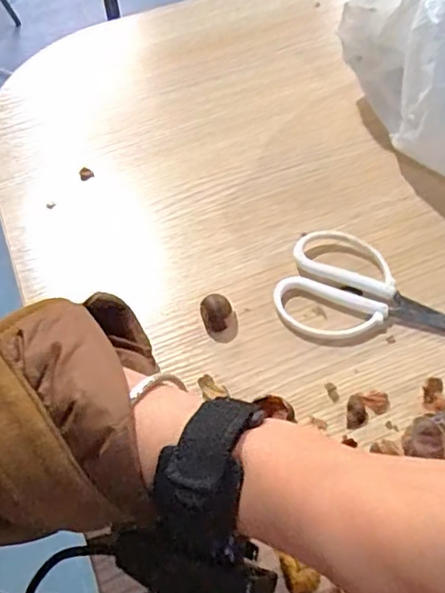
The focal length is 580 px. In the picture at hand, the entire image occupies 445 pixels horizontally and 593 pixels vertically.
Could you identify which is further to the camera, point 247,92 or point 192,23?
point 192,23

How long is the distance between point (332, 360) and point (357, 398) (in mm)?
30

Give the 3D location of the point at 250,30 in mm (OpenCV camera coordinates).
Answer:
(26, -252, 558)

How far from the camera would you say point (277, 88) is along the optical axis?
1.673ft

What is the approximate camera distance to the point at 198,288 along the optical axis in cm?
38.9

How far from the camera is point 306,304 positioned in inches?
14.65

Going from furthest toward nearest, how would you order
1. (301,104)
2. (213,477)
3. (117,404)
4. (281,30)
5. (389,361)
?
(281,30), (301,104), (389,361), (117,404), (213,477)

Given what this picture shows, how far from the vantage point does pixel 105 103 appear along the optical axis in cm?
49.7

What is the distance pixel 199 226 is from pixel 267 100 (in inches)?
6.11

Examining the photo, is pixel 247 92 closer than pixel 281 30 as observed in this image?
Yes

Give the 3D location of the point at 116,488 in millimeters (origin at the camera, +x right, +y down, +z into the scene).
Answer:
(-46, 83, 246)

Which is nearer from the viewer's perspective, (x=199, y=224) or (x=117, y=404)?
(x=117, y=404)

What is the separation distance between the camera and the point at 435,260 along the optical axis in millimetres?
388

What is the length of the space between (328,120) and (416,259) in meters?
0.158

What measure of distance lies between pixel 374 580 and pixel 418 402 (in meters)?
0.147

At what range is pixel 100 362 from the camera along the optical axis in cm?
27.4

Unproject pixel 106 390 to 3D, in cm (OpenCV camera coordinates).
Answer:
(-5.3, 4.3, 26.1)

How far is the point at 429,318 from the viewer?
14.22 inches

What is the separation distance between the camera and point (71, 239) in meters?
0.432

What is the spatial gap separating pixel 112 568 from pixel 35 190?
286 mm

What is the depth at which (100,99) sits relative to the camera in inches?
19.64

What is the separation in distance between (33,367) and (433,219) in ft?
0.947

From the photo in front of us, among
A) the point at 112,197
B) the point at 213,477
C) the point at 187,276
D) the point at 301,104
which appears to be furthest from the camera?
the point at 301,104
